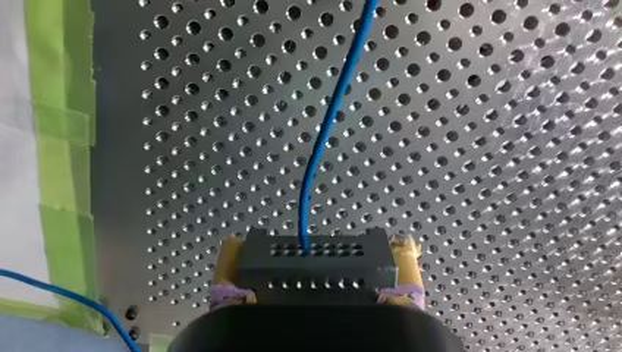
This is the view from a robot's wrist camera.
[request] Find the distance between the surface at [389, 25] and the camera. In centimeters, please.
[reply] Approximately 26.8 centimeters.
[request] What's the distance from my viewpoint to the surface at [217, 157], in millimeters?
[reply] I'd estimate 320 millimeters.
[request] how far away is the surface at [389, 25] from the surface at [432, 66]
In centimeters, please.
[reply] My estimate is 3.7 centimeters.
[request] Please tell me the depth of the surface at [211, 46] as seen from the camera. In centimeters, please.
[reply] The camera is 28.1 centimeters from the surface at [211, 46].
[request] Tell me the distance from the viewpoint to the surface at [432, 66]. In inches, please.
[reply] Its depth is about 10.9 inches.
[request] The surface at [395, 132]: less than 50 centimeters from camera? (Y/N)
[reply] Y
